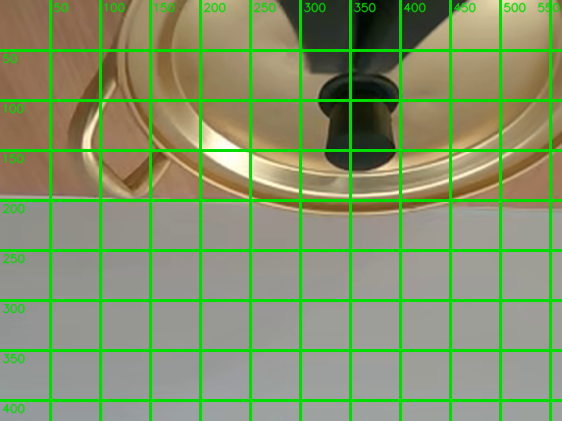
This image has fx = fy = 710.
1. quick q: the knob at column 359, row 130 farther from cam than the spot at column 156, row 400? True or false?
False
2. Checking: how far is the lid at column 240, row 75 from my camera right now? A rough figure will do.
10 in
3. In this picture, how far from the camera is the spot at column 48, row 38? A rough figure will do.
13 in
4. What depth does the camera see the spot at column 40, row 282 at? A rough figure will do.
17 in
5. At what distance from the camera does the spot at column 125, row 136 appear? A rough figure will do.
15 in
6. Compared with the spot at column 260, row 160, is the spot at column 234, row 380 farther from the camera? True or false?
True
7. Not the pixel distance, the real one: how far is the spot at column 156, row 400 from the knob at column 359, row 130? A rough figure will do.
9 in
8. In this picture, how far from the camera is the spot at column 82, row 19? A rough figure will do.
12 in
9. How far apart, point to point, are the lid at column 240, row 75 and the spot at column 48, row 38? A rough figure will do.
5 in
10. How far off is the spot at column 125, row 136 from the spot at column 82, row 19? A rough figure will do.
3 in
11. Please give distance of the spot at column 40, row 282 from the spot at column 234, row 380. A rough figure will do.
5 in
